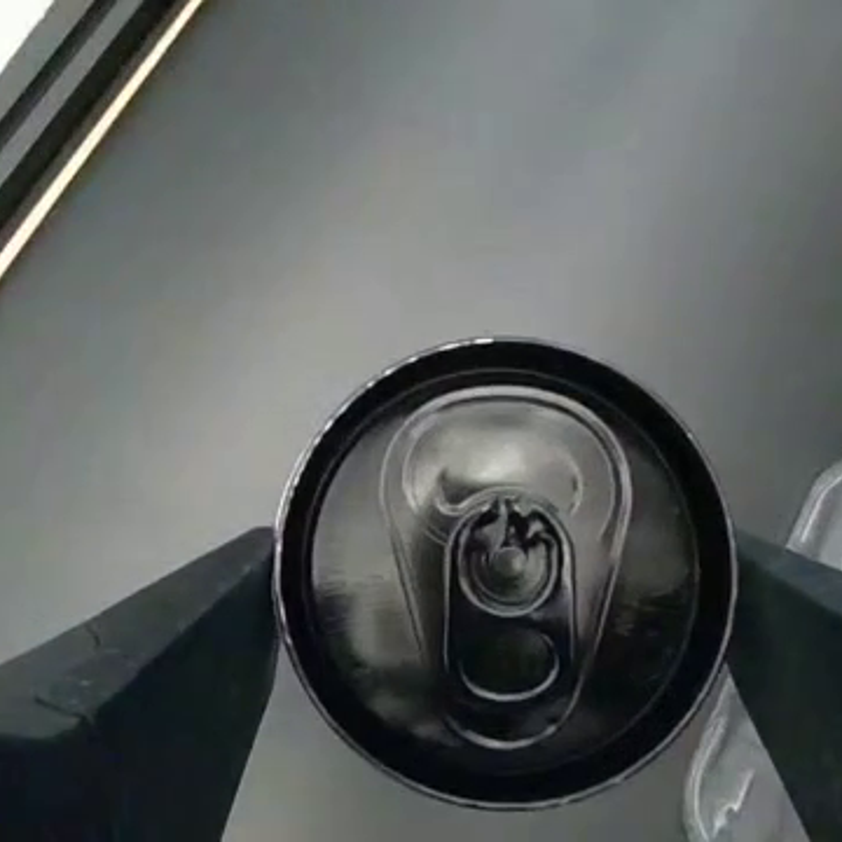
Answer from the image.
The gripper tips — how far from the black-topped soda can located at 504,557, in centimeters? 1.9 cm away.
